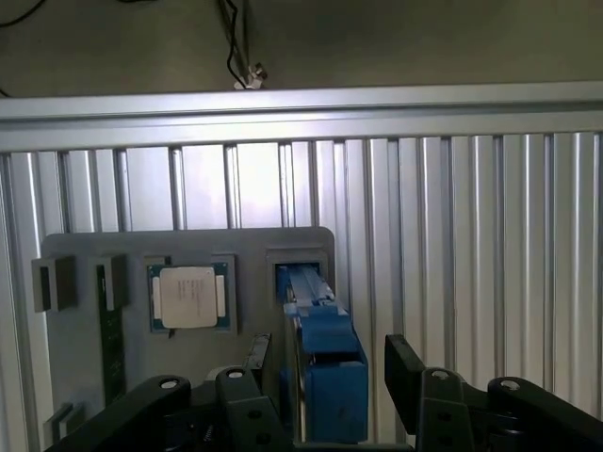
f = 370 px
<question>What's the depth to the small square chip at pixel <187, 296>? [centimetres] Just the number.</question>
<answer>24.9</answer>
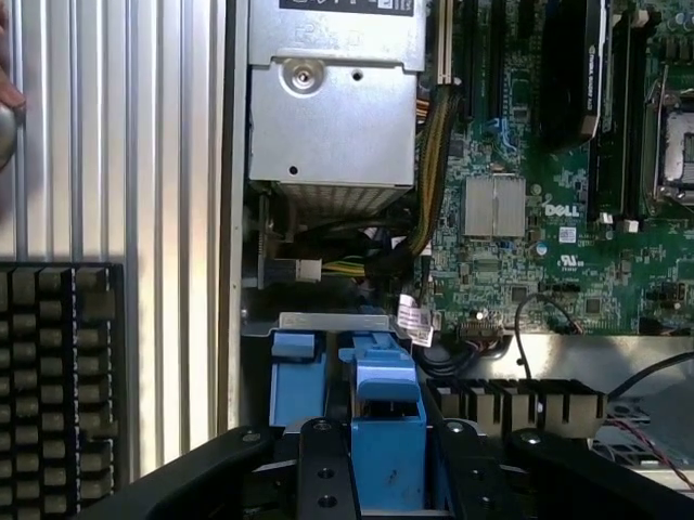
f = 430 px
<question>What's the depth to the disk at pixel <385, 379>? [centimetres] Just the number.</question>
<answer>12.6</answer>
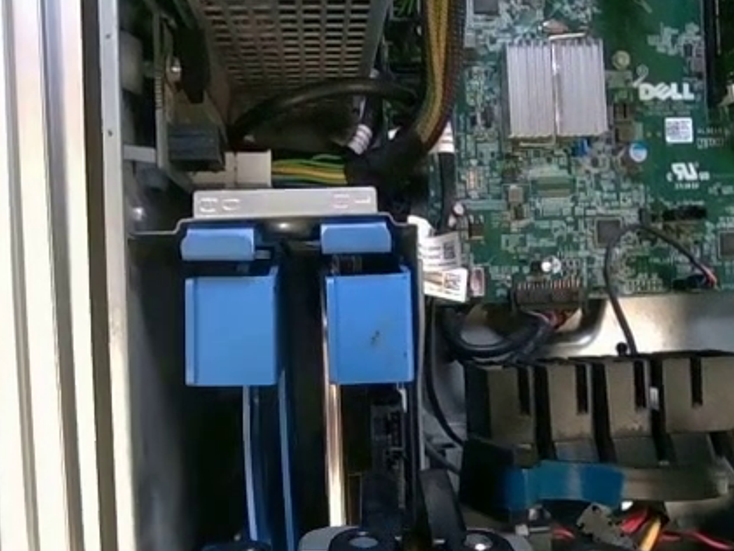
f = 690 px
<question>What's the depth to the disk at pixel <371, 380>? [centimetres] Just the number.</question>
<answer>16.7</answer>
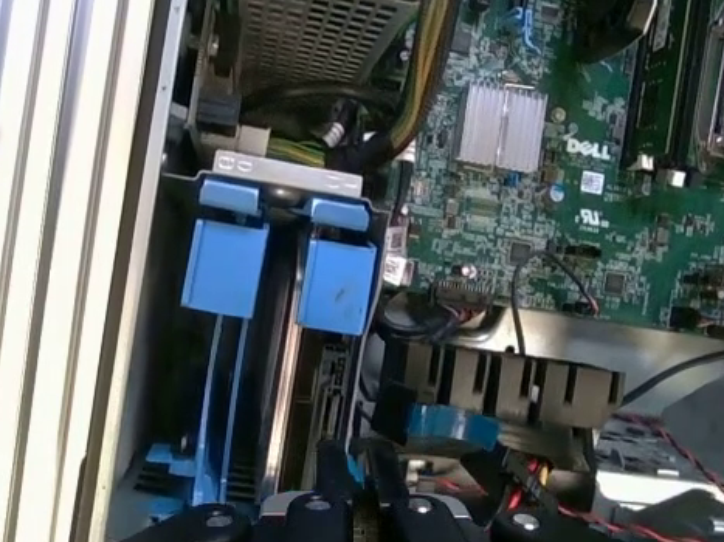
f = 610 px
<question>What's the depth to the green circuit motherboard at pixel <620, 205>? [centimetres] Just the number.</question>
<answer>35.5</answer>
